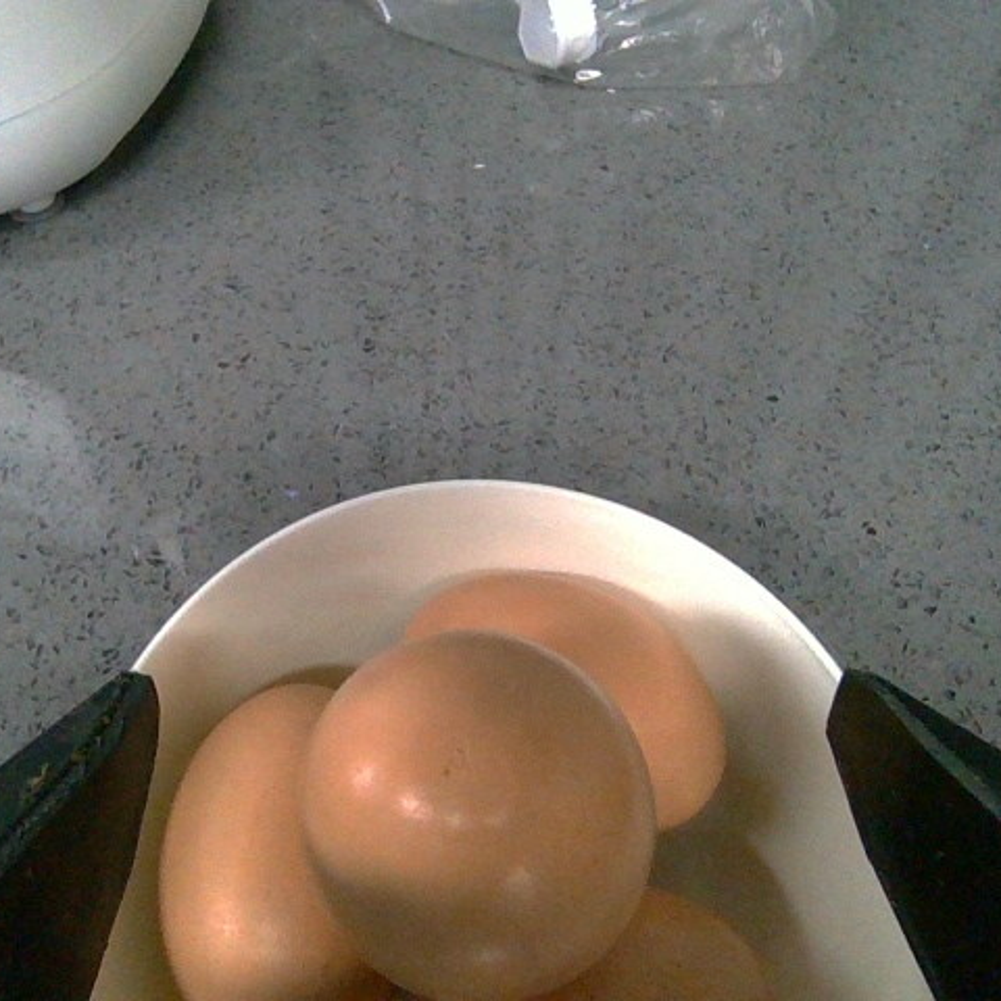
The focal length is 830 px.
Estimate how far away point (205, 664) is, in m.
0.134
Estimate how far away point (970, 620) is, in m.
0.174
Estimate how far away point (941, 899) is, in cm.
8.2
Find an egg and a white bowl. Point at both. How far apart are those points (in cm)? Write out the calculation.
Egg: pixel (478, 822), depth ≈ 8.1 cm
White bowl: pixel (326, 593), depth ≈ 14.3 cm
Difference across the image ≈ 2.7 cm
Depth difference = 14.3 − 8.1 = 6.2 cm
Total distance = √(difference across the image² + depth difference²) = √(2.7² + 6.2²) = 6.8 cm
